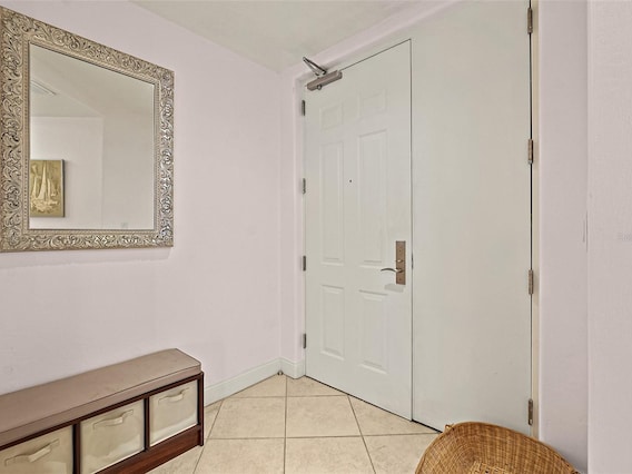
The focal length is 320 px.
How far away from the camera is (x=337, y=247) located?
2371mm

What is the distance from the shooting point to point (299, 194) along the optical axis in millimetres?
2600

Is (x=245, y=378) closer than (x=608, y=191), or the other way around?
(x=608, y=191)

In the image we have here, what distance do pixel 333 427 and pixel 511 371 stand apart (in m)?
1.01

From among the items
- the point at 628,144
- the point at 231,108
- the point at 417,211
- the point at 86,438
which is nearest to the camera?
the point at 628,144

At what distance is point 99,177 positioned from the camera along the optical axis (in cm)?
169

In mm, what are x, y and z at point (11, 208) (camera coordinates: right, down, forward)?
(-1370, -128, 1391)

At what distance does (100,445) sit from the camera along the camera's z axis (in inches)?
54.3

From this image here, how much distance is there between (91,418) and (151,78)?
181 centimetres

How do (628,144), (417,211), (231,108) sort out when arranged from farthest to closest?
(231,108) → (417,211) → (628,144)

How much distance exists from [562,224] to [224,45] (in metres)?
2.29

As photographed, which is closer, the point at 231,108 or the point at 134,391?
the point at 134,391

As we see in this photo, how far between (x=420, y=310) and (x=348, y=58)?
1.75m

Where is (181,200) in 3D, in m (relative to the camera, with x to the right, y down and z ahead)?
(-0.87, -0.23, 2.05)

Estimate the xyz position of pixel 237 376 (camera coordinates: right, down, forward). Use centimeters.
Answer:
(-58, 103, 236)

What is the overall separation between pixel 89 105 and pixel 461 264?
2.16 meters

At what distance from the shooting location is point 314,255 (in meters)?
2.52

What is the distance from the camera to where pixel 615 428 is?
1.03 ft

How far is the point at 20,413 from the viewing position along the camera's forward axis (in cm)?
123

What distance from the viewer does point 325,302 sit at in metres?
2.47

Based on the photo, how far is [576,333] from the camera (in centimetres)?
135

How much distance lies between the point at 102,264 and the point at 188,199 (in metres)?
0.63

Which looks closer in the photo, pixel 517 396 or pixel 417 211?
pixel 517 396
